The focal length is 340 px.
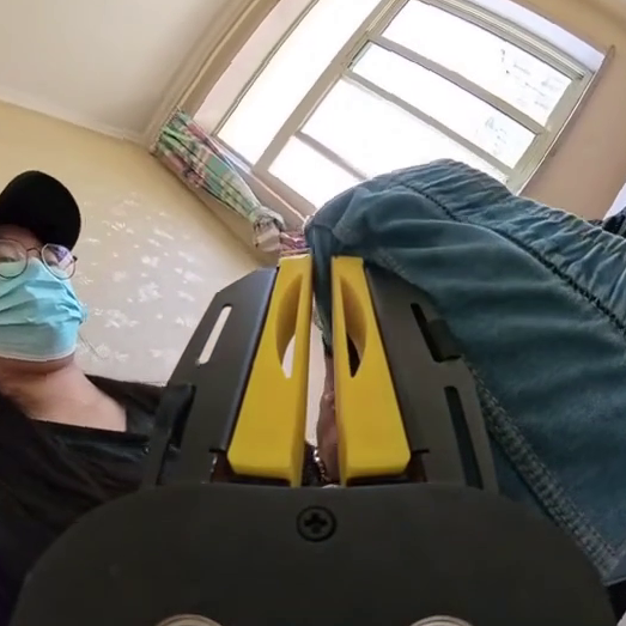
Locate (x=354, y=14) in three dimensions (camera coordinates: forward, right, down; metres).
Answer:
(1.590, 0.278, -1.873)

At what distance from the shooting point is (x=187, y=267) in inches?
45.58

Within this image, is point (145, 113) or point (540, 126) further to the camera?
point (145, 113)

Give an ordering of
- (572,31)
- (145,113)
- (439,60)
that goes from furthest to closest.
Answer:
(145,113)
(439,60)
(572,31)

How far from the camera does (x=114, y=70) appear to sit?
58.62 inches

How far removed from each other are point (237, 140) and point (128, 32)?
101.5cm

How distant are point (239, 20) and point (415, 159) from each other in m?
1.46

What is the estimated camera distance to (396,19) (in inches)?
59.26

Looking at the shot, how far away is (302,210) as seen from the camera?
1.82 m

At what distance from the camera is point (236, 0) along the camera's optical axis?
5.180ft

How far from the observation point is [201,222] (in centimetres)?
159.1

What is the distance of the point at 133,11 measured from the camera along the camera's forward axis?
1.26 metres

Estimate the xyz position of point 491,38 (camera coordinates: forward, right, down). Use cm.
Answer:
(131.4, 102.3, -148.9)

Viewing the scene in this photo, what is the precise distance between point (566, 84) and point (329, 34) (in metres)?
1.48

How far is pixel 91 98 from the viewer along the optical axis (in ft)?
5.00

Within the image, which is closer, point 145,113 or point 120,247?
point 120,247

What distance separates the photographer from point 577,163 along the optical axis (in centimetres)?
110.5

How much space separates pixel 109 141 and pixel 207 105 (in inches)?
26.87

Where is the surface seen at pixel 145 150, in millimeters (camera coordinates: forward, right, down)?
(1936, -1150, -1074)

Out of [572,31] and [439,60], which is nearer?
[572,31]

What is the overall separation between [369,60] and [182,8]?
124.6 centimetres

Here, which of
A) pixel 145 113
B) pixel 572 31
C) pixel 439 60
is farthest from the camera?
pixel 145 113

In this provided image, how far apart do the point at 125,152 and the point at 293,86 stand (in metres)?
1.13
